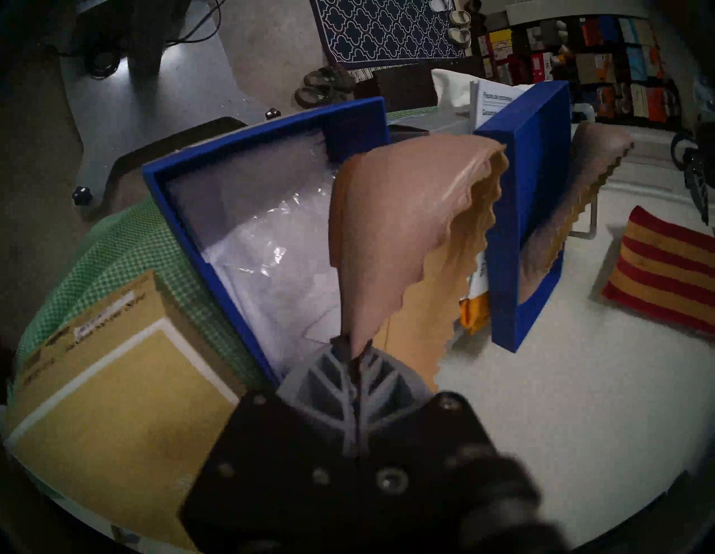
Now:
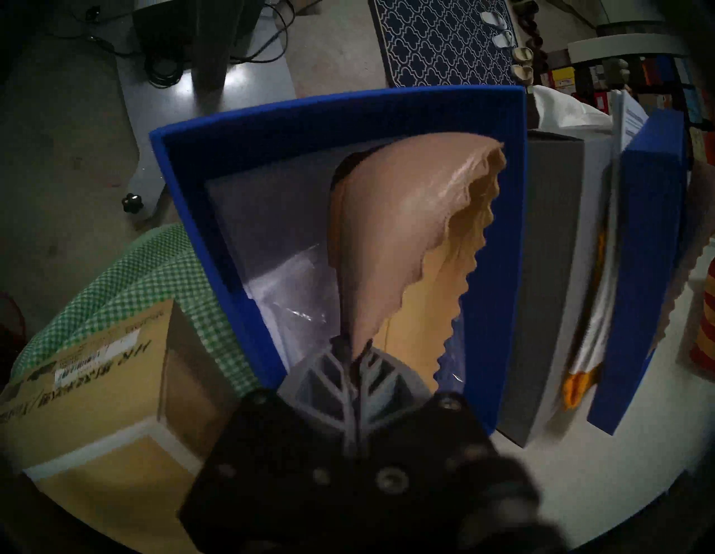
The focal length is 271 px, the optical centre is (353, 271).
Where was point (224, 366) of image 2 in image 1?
[194, 316]
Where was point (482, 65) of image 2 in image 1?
[419, 30]
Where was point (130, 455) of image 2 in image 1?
[149, 345]
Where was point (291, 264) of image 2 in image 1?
[234, 234]
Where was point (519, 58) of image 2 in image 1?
[456, 21]
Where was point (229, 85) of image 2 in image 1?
[165, 68]
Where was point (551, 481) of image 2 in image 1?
[469, 393]
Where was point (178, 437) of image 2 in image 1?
[177, 329]
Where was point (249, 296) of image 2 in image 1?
[206, 261]
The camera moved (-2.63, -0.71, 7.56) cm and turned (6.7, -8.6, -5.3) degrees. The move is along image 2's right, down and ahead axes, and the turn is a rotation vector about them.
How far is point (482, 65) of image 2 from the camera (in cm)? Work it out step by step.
Match in image 1: (419, 30)
Lens distortion: too large to triangulate
Estimated depth ≈ 139.0 cm
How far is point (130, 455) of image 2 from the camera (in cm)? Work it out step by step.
Match in image 1: (149, 345)
Lens distortion: too large to triangulate
Estimated depth ≈ 6.0 cm
